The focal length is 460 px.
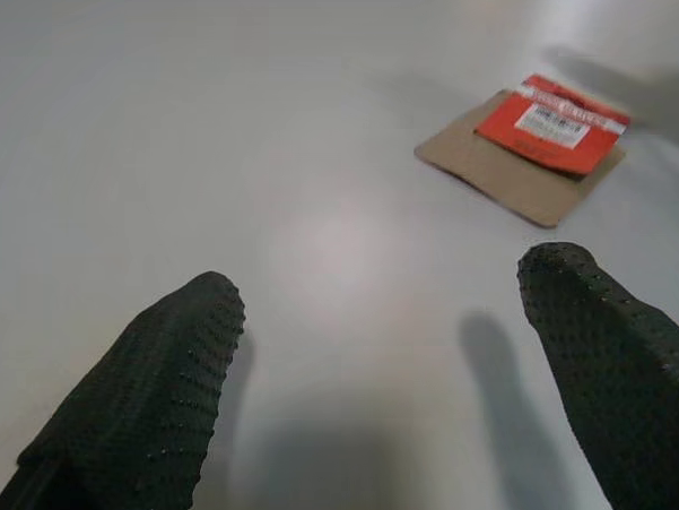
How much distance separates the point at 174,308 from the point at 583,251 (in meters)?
0.069

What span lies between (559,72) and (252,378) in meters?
0.240

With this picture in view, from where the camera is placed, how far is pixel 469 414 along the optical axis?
0.382ft

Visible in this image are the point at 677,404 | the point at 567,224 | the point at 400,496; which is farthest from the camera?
the point at 567,224

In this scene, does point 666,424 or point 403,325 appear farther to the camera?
point 403,325

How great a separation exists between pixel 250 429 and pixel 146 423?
5.8 centimetres

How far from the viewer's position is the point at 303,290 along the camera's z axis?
0.452ft

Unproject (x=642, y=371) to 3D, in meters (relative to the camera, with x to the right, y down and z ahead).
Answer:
(0.043, 0.017, 0.064)

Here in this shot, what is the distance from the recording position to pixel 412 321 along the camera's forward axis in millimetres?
133

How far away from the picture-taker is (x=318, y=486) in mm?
105

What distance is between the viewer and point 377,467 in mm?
109

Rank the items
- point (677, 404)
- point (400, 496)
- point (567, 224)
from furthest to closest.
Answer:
point (567, 224) → point (400, 496) → point (677, 404)

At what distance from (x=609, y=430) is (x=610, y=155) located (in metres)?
0.173

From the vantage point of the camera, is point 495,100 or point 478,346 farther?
point 495,100

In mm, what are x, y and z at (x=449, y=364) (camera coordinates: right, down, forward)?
(30, 30, 125)

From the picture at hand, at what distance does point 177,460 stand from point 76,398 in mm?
17

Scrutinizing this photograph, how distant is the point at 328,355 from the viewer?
0.125 metres

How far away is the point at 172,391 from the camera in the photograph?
6.5cm

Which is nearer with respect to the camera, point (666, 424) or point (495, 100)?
point (666, 424)

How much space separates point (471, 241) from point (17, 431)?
139 mm

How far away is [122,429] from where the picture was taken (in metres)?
0.056

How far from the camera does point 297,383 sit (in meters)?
0.121

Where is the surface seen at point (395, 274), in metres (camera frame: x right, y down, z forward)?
(0.018, 0.006, 0.144)
